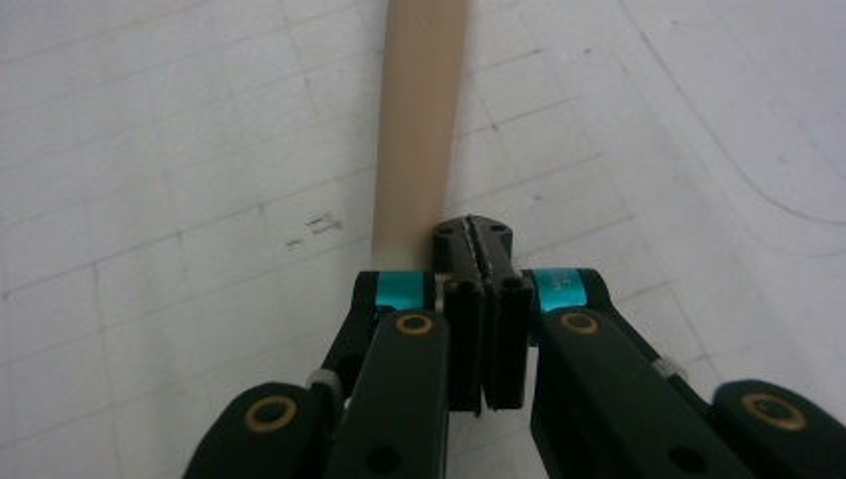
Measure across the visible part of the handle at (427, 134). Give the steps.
Actual span ≈ 2.2 cm
Edge pixels: (379, 131), (454, 137)
Apparent span = √((454 - 379)² + (137 - 131)²) = 75 px
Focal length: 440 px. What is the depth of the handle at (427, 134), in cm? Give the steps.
Depth = focal length × actual span / apparent span = 440 × 2.2 / 75 = 12.9 cm
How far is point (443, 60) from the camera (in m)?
0.12
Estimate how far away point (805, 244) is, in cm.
11.2
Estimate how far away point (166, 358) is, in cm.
11.0
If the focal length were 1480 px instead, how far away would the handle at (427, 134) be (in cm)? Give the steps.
Depth = focal length × actual span / apparent span = 1480 × 2.2 / 75 = 43.4 cm
